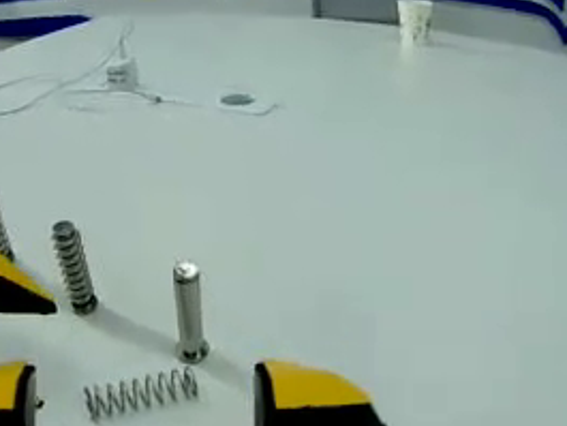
1. Pick the farther one: the spot at pixel 467,146 or the loose spring located at 140,392.
the spot at pixel 467,146
2. Please report the distance between the lens and the spot at pixel 206,257. A rough figure will do.
29 cm
3. Which of the spot at pixel 259,245 and the spot at pixel 11,24 is at the greater distance from the camera?
the spot at pixel 11,24
4. What distance separates the spot at pixel 274,118 from the camera? A rough figure will do.
49 cm
